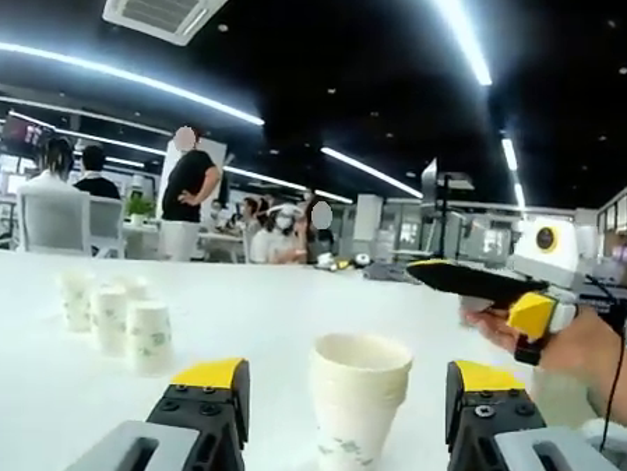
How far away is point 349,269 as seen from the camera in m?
1.652

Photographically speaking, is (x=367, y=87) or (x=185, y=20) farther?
(x=367, y=87)

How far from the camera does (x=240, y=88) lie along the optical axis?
11.412 feet

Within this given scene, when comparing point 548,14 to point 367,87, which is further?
point 367,87

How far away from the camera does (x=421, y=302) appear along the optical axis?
3.002 ft

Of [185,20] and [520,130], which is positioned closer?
[185,20]

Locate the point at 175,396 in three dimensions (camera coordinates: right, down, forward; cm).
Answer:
(-3.8, 4.2, 6.4)

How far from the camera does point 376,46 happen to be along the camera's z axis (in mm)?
2338

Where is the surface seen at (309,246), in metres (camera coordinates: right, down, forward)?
(-0.031, 0.080, 2.109)

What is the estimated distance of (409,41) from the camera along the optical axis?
7.041ft

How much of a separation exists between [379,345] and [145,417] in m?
0.235

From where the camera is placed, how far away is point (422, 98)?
3.057 m

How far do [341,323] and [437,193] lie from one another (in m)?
1.579

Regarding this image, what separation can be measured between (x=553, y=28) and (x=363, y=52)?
5.943 feet

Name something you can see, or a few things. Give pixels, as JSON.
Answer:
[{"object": "white table", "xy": [10, 399]}]

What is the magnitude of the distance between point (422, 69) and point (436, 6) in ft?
2.964

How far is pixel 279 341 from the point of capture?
0.489 m

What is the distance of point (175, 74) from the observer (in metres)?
3.162
